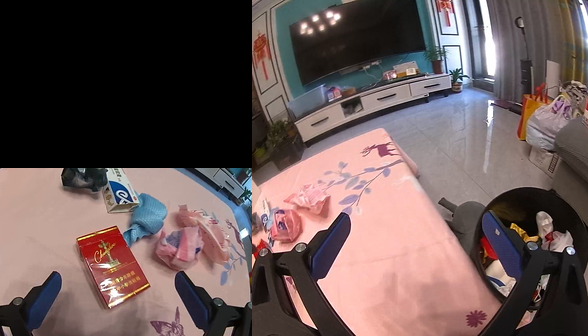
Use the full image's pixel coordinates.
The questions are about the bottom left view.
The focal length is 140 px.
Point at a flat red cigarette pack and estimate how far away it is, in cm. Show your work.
Pixel: (113, 265)
Edges: (92, 232), (129, 298)
Apparent size = sqrt((129 - 92)^2 + (298 - 232)^2) = 76 px
True size: about 8.8 cm
Distance from the camera = focal length * true size / apparent size = 140 * 8.8 / 76 = 16.2 cm
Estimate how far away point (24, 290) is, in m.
0.127
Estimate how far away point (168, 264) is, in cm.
18.7
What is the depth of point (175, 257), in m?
0.163
